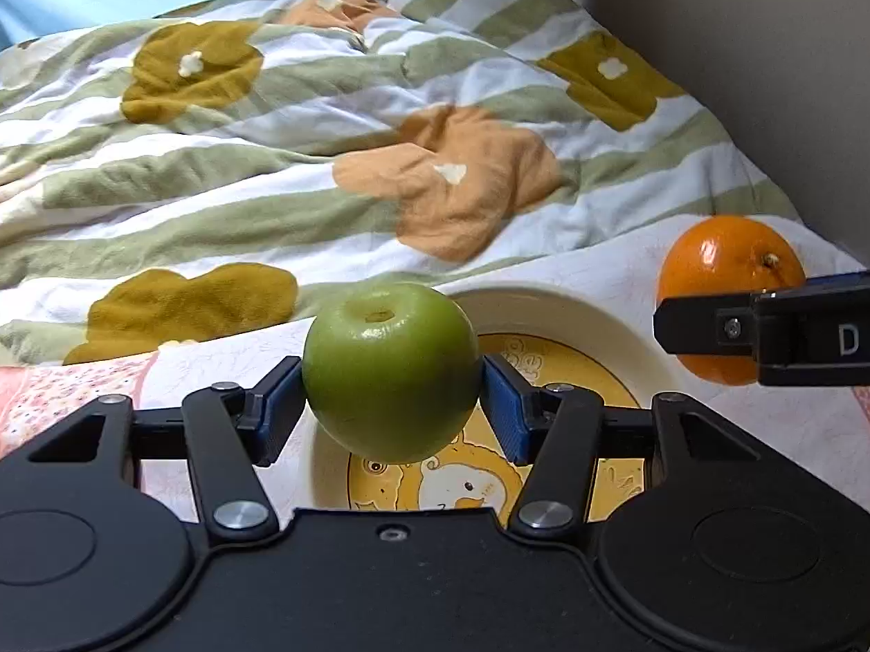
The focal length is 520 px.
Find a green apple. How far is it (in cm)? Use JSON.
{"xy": [392, 370], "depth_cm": 12.4}
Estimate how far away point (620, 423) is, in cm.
9.3
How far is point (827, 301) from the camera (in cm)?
7.2
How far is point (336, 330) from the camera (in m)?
0.13
